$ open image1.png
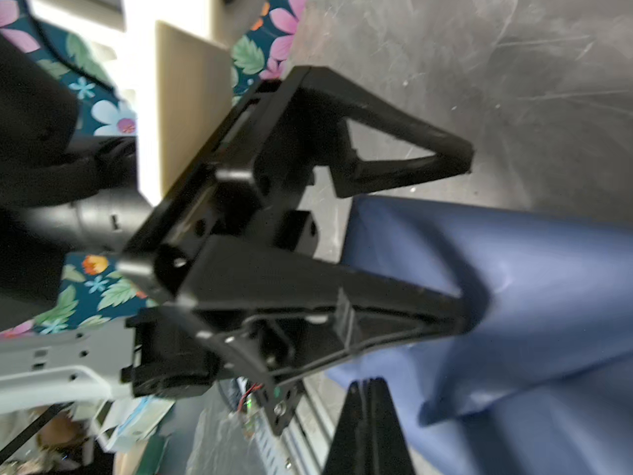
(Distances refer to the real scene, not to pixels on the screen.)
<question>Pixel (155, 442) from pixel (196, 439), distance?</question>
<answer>18.9cm.</answer>
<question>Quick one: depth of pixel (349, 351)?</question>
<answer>12.3cm.</answer>
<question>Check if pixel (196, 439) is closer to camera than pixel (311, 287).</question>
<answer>Nope.</answer>
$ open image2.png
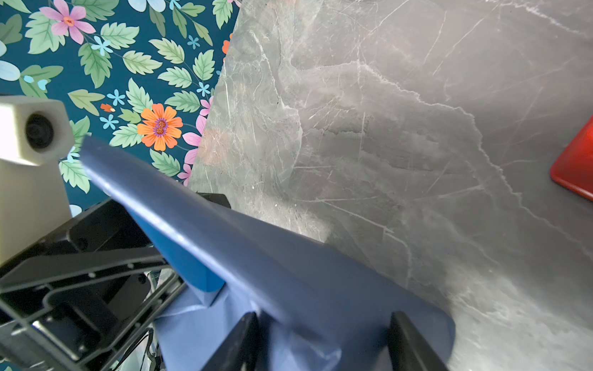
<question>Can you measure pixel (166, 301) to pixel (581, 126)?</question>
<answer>25.7cm.</answer>
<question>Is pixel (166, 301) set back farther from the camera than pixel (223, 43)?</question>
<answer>Nope.</answer>
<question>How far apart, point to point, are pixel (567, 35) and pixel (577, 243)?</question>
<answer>12.2cm.</answer>
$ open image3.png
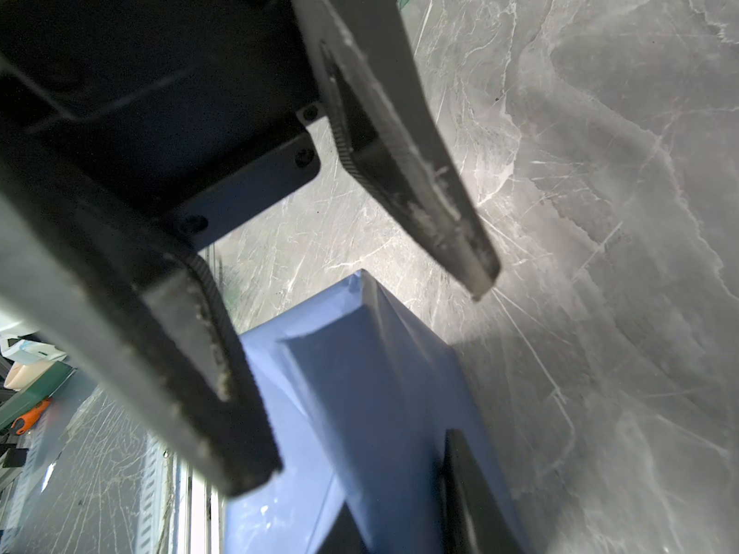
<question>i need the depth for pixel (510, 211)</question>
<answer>24.1cm.</answer>
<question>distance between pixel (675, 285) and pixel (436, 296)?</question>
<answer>15.9cm.</answer>
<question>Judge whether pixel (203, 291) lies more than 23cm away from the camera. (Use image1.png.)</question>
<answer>Nope.</answer>
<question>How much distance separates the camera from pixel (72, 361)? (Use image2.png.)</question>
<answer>14.0cm.</answer>
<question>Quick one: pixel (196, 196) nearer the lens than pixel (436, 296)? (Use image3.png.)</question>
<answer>Yep.</answer>
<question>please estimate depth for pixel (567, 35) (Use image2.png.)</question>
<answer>13.1cm.</answer>
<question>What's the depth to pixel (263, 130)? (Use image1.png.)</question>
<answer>12.8cm.</answer>
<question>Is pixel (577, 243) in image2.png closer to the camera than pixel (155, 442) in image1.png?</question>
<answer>Yep.</answer>
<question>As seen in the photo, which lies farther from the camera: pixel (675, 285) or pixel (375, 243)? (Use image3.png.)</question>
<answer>Pixel (375, 243).</answer>
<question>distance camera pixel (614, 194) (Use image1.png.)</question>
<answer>16.4cm.</answer>
